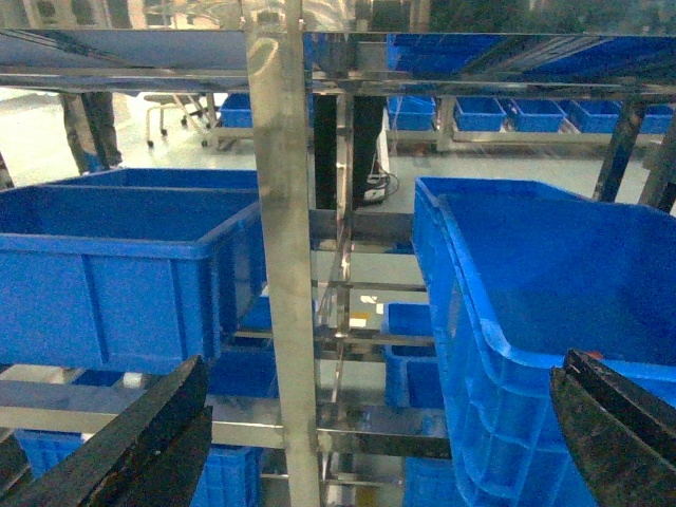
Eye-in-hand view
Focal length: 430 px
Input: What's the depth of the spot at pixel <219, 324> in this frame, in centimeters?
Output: 52.7 centimeters
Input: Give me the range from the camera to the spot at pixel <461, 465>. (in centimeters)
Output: 37.0 centimeters
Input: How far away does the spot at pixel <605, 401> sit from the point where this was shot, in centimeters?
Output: 8.5 centimeters
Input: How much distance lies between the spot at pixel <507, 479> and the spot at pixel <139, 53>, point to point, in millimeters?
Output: 516 millimeters
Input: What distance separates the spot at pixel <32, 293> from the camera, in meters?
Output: 0.489 meters
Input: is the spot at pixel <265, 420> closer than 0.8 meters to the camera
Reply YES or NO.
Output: YES
